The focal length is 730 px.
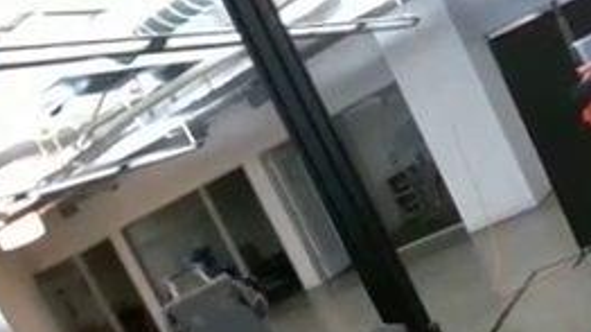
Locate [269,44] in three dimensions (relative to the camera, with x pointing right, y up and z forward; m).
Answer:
(-0.019, 0.114, 0.719)

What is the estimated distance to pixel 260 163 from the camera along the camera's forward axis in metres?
5.484

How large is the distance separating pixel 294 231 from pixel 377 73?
1383mm

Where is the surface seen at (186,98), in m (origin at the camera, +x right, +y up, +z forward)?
(-0.753, 0.482, 5.675)

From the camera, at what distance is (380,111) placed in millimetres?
5669

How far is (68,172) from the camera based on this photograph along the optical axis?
571.6 centimetres

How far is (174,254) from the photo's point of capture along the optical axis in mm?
5614

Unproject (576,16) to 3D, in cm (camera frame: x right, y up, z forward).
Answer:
(185.1, 99.5, 463.1)

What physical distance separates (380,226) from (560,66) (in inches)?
174.00

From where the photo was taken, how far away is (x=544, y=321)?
4.093 metres

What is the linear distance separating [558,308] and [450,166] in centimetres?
160.3

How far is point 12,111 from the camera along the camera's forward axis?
17.834ft

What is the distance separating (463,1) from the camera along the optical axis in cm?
534.9

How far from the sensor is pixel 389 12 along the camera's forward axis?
5.631 meters

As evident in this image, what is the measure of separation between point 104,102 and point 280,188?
1.357 metres

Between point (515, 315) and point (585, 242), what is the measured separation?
0.829m

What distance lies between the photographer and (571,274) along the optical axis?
4.733 metres

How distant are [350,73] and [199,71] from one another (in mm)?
1122
